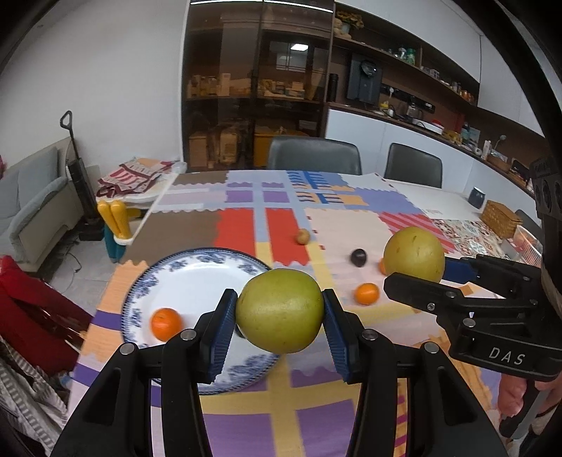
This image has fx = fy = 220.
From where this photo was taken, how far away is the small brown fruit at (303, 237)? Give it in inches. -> 14.4
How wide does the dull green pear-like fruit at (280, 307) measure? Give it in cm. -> 4.2
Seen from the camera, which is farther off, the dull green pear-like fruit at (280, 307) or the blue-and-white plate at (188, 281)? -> blue-and-white plate
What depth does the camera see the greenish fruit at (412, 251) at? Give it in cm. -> 12.1
